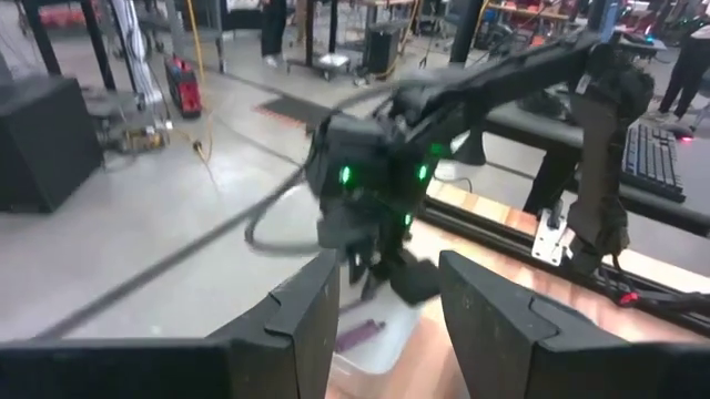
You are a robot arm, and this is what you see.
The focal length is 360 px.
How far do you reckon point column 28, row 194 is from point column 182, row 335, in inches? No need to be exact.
Roughly 48 in
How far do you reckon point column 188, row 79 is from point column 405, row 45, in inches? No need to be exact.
Roughly 123 in
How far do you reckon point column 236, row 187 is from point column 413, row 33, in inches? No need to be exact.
Roughly 160 in
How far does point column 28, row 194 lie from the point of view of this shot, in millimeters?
Roughly 1838 mm
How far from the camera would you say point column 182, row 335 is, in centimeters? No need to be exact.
Roughly 142 cm
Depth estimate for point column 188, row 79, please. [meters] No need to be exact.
Roughly 2.92 m
